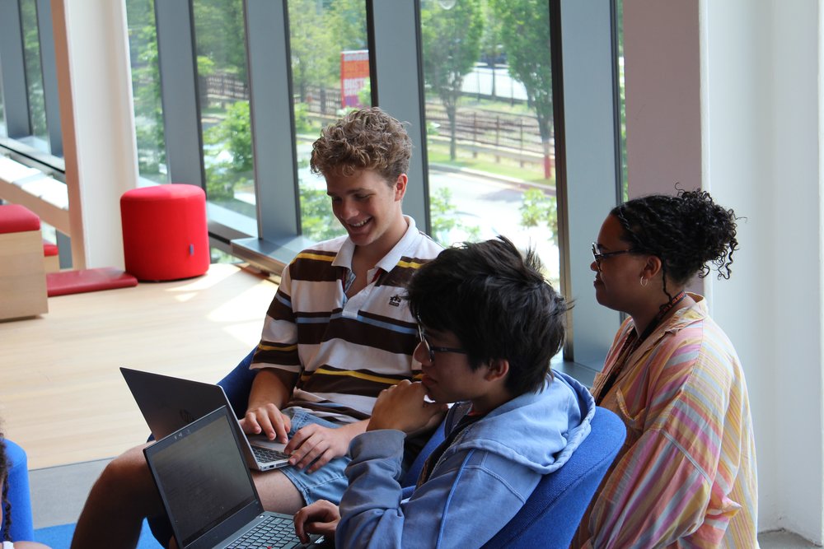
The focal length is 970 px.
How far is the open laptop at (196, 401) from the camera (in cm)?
223.8
